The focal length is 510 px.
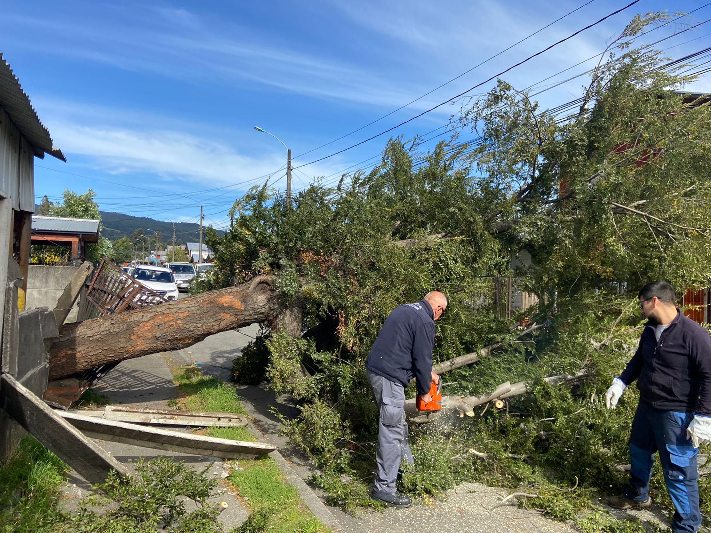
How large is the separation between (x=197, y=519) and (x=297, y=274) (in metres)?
3.28

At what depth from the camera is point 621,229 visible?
18.7 feet

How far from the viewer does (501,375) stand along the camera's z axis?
5086mm

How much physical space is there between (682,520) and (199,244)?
7319 centimetres

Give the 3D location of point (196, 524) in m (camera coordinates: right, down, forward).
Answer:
(-0.96, 1.56, 3.10)

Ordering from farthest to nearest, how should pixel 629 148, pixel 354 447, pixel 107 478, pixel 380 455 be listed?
1. pixel 629 148
2. pixel 354 447
3. pixel 380 455
4. pixel 107 478

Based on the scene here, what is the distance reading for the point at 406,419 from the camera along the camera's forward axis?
190 inches

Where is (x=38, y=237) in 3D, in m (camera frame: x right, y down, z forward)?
(-9.80, -0.90, 15.89)

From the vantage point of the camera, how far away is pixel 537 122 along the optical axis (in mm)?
6238

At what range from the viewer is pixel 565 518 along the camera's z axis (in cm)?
389

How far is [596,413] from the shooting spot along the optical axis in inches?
177

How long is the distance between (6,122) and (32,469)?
2784 mm

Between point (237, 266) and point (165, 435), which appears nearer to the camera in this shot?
point (165, 435)

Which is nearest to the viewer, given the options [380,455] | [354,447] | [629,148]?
[380,455]

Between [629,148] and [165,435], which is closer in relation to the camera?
[165,435]

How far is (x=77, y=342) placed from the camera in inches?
225

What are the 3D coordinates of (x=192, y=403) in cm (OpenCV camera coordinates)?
(-222, 187, 699)

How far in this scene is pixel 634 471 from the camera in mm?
3971

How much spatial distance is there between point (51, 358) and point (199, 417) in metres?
1.73

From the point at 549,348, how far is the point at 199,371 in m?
6.21

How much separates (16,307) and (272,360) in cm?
241

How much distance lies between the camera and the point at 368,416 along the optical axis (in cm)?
502

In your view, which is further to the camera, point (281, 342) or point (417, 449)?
point (281, 342)
